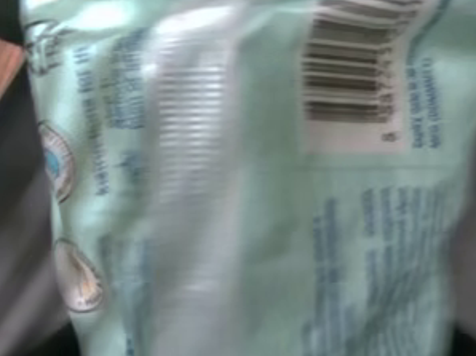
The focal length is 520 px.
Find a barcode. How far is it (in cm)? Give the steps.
Position in the image: (360, 23)
Edges: (308, 40), (391, 62)
Apparent span = √((391 − 308)² + (62 − 40)²) = 86 px
Actual span ≈ 1.4 cm
Depth = focal length × actual span / apparent span = 520 × 1.4 / 86 = 8.5 cm
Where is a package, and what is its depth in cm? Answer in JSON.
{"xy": [259, 98], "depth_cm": 7.7}
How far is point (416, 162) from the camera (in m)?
0.08
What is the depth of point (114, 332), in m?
0.08
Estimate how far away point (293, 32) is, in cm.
7.8
